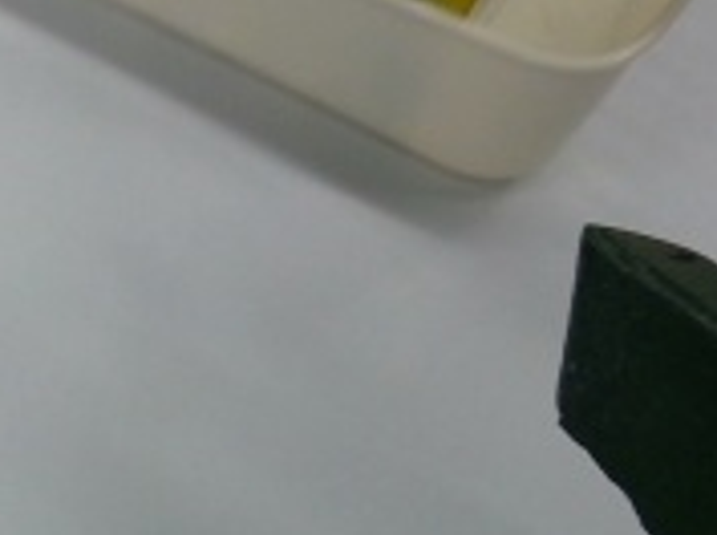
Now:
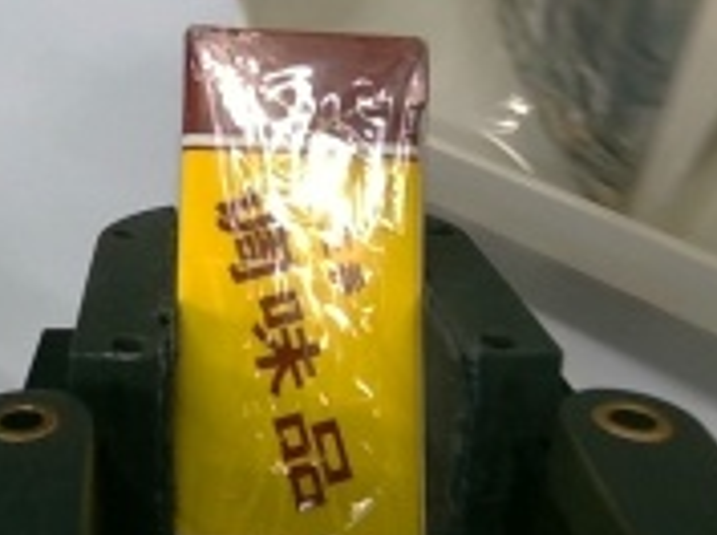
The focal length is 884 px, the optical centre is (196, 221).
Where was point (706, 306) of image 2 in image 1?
[280, 24]
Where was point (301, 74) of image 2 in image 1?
out of view
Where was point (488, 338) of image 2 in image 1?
on the gripper
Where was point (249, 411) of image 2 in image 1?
out of view
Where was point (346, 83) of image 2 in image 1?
out of view
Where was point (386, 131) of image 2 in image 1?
out of view
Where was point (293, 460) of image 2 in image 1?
out of view
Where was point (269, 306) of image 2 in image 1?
out of view
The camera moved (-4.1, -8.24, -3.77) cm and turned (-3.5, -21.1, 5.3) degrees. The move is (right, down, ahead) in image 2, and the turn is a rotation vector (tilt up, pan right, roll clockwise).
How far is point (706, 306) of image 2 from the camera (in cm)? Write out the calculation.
In image 1: (280, 24)
Lens distortion: small
Without the rotation = (280, 24) rotated by (3.5, 21.1, -5.3) degrees = (617, -83)
Disparity in y = -83 - 306 = -389 px
Pixels from centre = -83 - 221 = -304 px
Depth = (focal length * move down - pixels from centre * move ahead) / disparity = (884 * (-8.24) - (-304) * (-3.77)) / (-389) = (-7284.16 - 1146.08) / (-389) = -8430.24 / (-389) = 21.7 cm
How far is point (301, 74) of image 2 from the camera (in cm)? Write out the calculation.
In image 1: out of view, so can't triangulate
Estimated depth: about 9.3 cm
